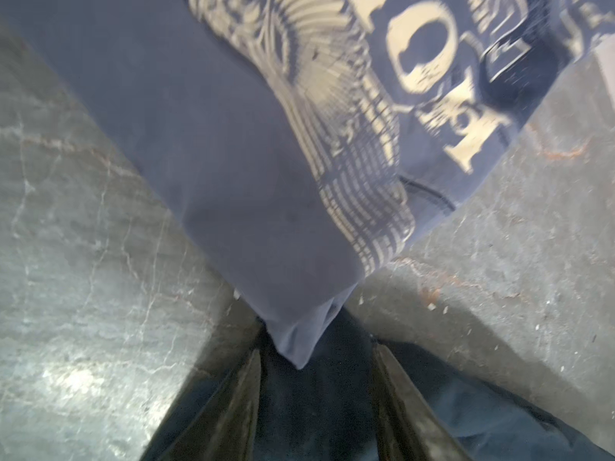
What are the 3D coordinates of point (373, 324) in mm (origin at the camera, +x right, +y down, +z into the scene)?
(41, 54, 160)

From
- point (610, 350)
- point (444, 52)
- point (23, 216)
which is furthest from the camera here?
point (610, 350)

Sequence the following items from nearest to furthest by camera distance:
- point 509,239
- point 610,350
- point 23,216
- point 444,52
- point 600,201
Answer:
point 23,216, point 444,52, point 509,239, point 600,201, point 610,350

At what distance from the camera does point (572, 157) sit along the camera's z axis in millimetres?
230

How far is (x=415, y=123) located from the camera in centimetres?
12.0

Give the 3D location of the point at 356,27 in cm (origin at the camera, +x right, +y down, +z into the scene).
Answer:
(2.1, -8.1, 10.7)

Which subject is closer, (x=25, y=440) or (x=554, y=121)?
(x=25, y=440)

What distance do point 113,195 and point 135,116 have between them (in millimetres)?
34

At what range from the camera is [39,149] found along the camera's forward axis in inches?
3.78

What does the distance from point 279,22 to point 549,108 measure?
245 mm

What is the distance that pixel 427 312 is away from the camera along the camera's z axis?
0.177m

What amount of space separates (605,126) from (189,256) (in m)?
0.394

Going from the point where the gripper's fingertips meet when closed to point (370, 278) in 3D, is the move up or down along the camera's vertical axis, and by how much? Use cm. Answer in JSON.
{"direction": "up", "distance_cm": 2.1}

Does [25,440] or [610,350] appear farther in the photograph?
[610,350]

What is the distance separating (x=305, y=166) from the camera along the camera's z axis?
0.108m

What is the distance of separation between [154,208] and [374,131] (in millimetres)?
100

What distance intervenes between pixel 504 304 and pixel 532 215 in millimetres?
76

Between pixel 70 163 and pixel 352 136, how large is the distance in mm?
110

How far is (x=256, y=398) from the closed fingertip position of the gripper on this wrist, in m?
0.022

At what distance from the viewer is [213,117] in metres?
0.094

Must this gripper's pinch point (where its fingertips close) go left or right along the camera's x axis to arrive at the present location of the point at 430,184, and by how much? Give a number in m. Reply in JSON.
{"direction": "right", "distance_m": 0.057}

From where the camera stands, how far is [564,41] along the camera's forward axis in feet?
0.427

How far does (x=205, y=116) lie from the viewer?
93mm

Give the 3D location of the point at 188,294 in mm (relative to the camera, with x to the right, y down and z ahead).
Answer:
(-54, 27, 119)

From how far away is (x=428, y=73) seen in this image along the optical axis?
4.70 inches

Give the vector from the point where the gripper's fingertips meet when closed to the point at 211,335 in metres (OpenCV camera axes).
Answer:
(-0.048, -0.002, 0.030)

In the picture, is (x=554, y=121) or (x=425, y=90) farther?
(x=554, y=121)
